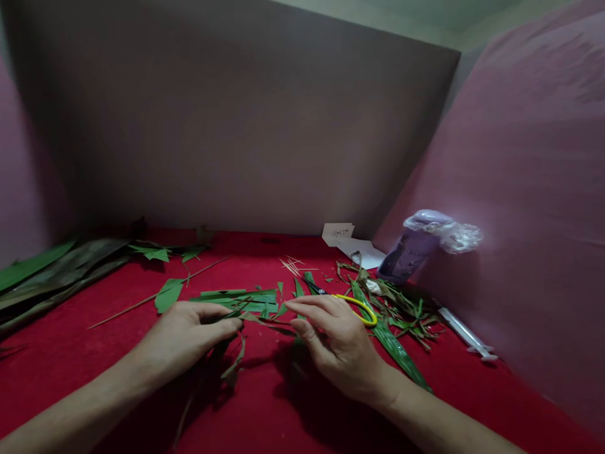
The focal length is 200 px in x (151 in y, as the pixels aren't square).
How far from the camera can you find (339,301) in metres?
0.264

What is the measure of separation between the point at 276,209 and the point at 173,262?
1.201ft

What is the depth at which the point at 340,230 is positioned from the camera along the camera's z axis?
672 mm

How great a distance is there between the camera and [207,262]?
1.395 feet

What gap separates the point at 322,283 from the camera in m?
0.433

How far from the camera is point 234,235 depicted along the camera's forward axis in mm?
559

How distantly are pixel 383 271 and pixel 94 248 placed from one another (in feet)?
2.021

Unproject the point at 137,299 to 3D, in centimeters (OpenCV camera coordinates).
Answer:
(-27.0, 15.7, 29.7)

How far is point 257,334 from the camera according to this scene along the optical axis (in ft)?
0.926

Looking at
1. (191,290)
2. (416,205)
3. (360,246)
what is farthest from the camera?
(360,246)

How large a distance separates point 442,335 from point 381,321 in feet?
0.347

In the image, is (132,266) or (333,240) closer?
(132,266)

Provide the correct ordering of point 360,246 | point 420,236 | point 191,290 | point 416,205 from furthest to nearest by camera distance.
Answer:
point 360,246 > point 416,205 > point 420,236 > point 191,290

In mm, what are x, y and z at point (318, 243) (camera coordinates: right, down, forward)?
(47, 67, 619)

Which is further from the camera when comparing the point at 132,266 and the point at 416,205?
the point at 416,205

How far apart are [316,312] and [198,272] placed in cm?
27.9

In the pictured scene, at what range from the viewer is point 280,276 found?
42.3 centimetres

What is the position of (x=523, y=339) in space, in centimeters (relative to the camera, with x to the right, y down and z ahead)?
(32.6, 22.4, 32.2)

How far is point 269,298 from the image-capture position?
35.2cm

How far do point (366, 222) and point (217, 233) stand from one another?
1.553 feet

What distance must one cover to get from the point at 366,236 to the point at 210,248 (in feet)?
1.618

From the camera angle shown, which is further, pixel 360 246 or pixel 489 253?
pixel 360 246

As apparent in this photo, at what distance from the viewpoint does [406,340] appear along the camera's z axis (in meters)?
0.331
